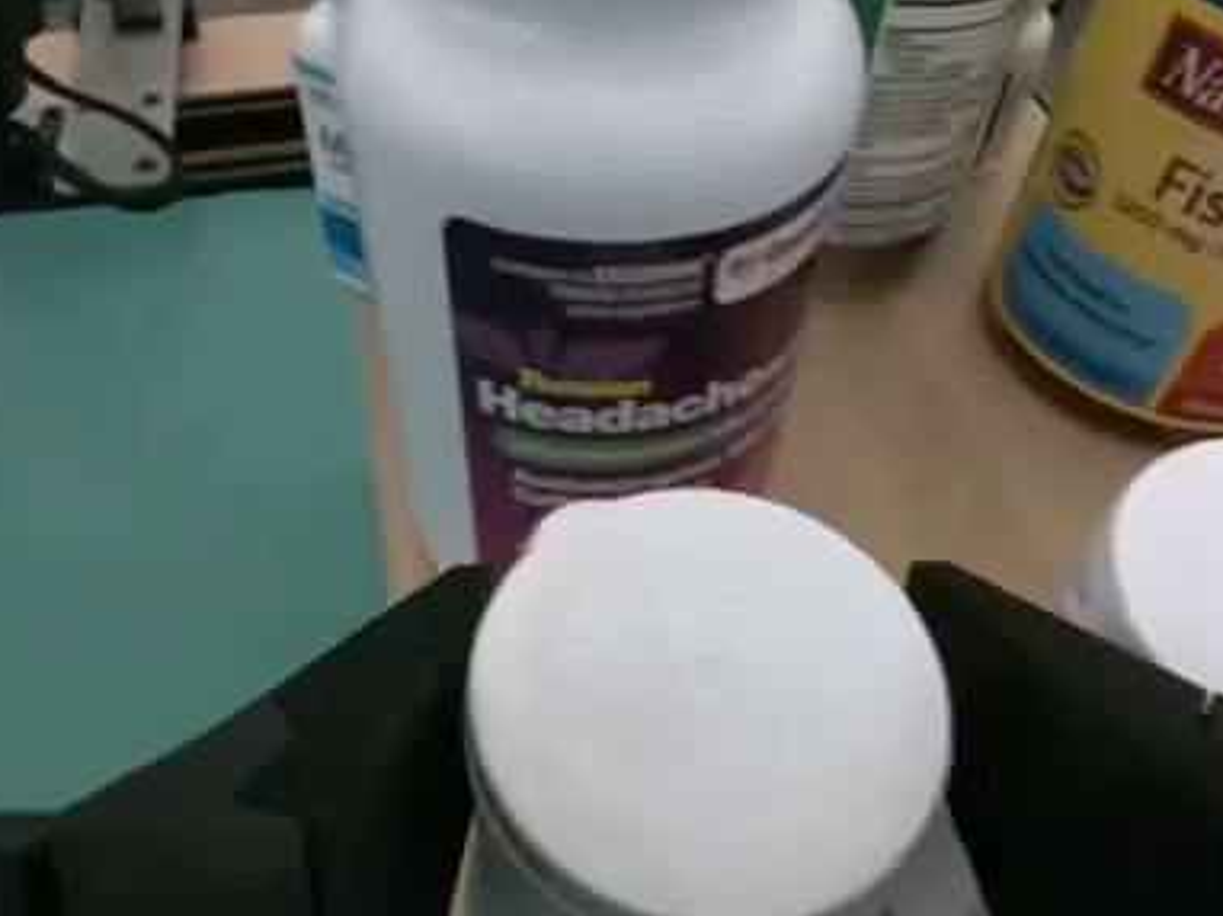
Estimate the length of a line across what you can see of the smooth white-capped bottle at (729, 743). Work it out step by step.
True size ~ 3.8 cm
Endpoints: (465, 743), (949, 743)
Apparent size = 949 - 465 = 484 px
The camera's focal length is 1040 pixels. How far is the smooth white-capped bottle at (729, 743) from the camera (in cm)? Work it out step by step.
Distance from the camera = focal length * true size / apparent size = 1040 * 3.8 / 484 = 8.2 cm
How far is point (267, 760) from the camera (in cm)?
6.4
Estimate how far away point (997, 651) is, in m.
0.085
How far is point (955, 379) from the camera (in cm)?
21.7
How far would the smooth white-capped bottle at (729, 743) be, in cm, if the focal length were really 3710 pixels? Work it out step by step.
Distance from the camera = focal length * true size / apparent size = 3710 * 3.8 / 484 = 29.1 cm
